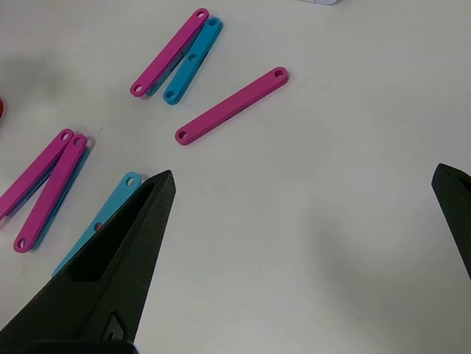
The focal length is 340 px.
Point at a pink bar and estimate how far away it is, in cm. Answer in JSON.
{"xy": [267, 84], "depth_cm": 33.0}
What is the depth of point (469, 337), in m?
0.222
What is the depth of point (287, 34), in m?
0.362
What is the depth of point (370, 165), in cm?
28.4
